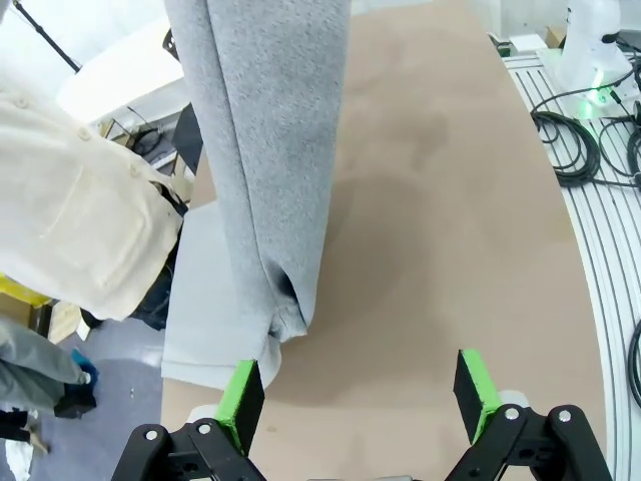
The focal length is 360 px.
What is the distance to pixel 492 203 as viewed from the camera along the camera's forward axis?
0.432m

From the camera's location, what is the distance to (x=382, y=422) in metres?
0.370

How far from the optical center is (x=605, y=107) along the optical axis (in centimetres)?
55.2

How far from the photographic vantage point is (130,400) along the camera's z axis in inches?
58.76

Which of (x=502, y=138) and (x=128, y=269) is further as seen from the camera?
(x=128, y=269)

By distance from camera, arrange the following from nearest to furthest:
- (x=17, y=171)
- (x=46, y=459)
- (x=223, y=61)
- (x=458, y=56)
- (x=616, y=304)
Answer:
1. (x=223, y=61)
2. (x=17, y=171)
3. (x=616, y=304)
4. (x=458, y=56)
5. (x=46, y=459)

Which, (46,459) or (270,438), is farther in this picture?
(46,459)

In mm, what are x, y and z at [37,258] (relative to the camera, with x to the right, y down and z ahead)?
(-408, 19, 413)

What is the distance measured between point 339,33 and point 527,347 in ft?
1.239

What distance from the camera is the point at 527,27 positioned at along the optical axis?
1364 millimetres

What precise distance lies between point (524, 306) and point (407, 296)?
143 millimetres

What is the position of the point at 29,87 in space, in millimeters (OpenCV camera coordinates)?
(-439, -238, 384)

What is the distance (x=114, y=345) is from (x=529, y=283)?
6.334ft

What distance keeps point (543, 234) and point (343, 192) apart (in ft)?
0.922

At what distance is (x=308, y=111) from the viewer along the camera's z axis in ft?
0.448

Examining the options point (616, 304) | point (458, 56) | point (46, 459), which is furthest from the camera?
point (46, 459)

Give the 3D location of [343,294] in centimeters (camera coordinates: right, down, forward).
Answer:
(3.0, 6.2, 45.1)

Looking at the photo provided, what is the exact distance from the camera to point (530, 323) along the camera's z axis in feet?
1.176

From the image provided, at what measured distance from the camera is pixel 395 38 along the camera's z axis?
630 mm

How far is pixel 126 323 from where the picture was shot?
1.711 metres

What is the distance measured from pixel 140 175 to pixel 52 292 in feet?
0.840

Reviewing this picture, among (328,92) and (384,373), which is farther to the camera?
(384,373)

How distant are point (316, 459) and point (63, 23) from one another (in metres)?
2.310
